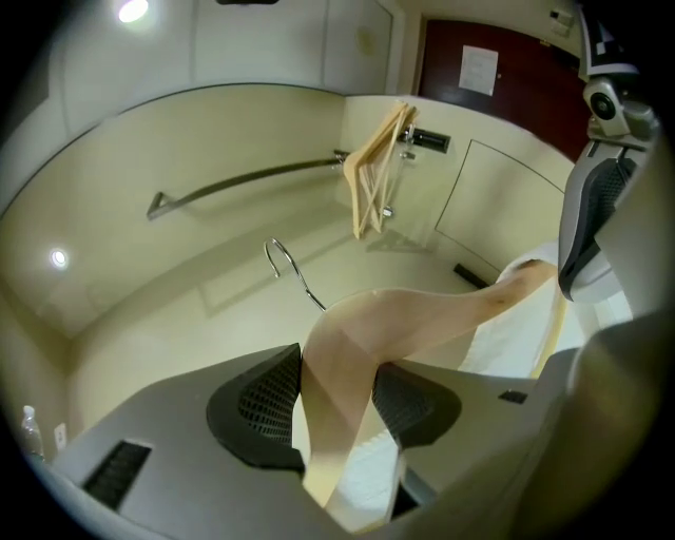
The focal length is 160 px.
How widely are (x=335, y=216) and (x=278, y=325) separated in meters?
0.678

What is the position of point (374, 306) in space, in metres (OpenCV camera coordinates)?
(0.024, 0.023, 0.092)

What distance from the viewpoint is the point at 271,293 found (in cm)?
49.7

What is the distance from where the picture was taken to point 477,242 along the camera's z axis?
0.482 m

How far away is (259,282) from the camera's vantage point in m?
0.529

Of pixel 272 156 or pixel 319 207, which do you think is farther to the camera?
pixel 319 207

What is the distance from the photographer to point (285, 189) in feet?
2.012

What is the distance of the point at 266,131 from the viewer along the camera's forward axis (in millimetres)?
430

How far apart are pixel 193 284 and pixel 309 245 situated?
0.501m

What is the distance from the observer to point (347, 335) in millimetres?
89

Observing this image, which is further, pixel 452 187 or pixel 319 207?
pixel 319 207

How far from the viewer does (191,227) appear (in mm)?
441

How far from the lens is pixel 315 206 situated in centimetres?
76.6

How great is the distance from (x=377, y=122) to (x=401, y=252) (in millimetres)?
611

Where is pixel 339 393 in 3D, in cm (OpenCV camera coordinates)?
(0.3, 7.9, 8.4)

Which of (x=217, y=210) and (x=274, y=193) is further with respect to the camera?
(x=274, y=193)

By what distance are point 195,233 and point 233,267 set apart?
0.631ft
